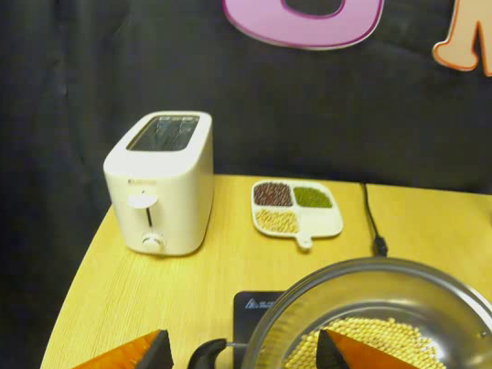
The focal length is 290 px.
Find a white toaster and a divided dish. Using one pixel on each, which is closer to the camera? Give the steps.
White toaster: pixel (160, 183), depth ≈ 33.1 cm
Divided dish: pixel (296, 209), depth ≈ 50.0 cm
Depths: 33.1 < 50.0
Closer: white toaster
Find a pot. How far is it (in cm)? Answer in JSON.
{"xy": [381, 319], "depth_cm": 25.4}
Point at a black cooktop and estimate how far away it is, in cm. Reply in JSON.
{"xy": [253, 305], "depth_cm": 30.8}
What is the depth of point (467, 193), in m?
0.613
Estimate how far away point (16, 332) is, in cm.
48.2
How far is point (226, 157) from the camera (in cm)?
60.2
